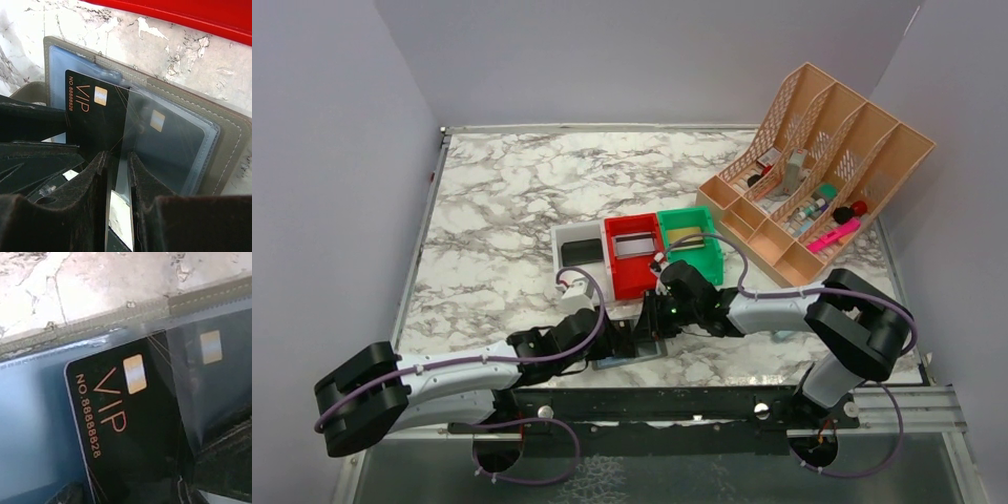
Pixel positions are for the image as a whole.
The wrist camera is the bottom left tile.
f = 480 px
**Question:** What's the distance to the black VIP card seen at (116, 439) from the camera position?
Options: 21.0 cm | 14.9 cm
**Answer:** 14.9 cm

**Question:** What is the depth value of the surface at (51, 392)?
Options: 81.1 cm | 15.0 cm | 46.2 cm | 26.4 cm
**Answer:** 15.0 cm

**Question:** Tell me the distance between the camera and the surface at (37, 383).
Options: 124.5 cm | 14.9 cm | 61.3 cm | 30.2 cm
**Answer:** 14.9 cm

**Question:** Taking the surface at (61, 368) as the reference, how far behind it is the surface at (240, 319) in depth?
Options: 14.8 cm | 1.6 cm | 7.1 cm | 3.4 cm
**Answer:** 3.4 cm

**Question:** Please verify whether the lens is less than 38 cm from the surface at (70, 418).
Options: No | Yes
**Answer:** Yes

